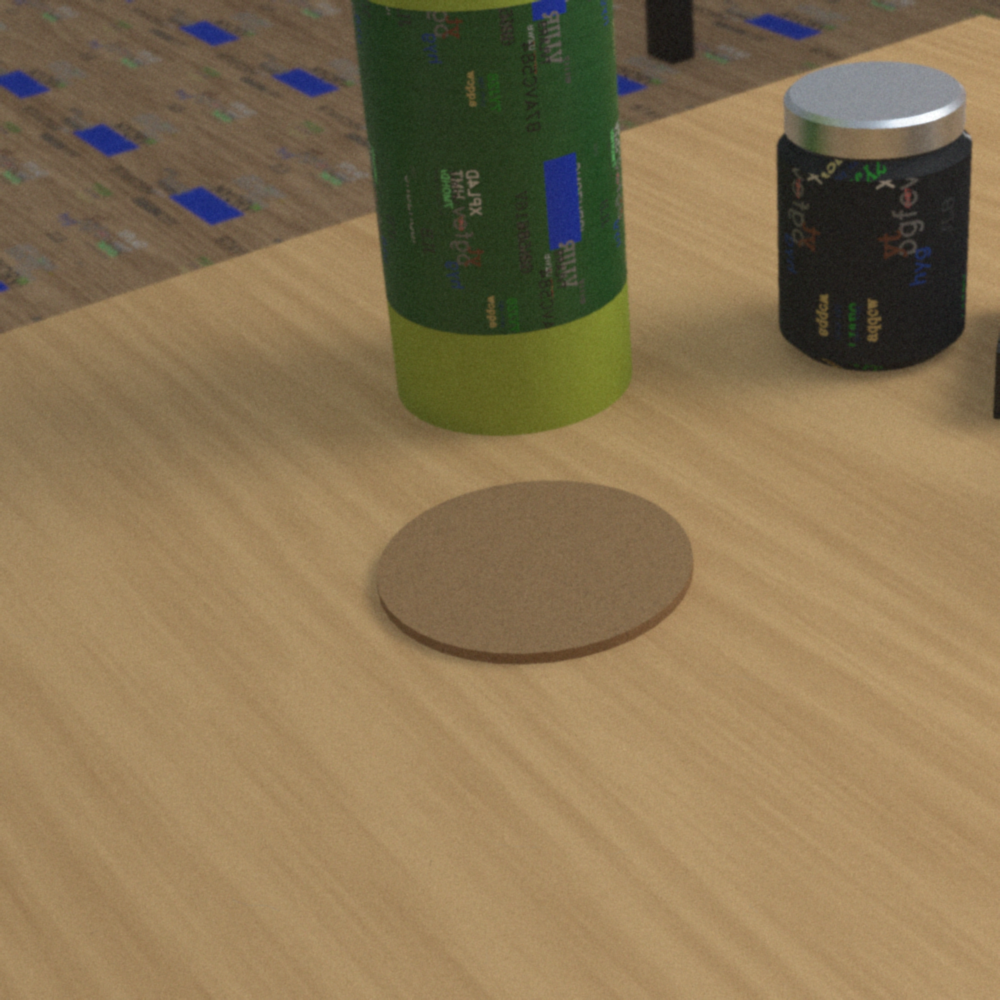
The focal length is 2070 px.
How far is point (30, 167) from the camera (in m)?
2.972
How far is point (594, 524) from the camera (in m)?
0.674
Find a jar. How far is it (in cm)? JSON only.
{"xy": [873, 215], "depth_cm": 71.9}
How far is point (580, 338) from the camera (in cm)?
72.7
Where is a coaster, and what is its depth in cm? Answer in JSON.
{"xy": [535, 572], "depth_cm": 65.2}
